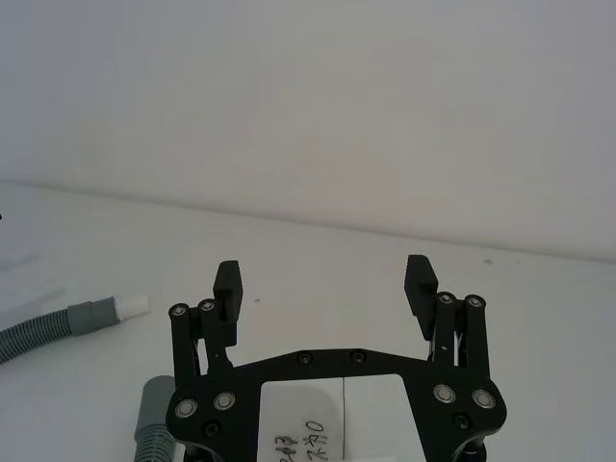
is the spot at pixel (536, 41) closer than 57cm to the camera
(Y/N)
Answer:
Y.
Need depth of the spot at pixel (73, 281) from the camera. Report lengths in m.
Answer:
Roughly 0.407m.
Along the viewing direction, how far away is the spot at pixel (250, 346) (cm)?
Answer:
Roughly 34.6cm.
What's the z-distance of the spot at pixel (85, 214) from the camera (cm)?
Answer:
Roughly 52.2cm.
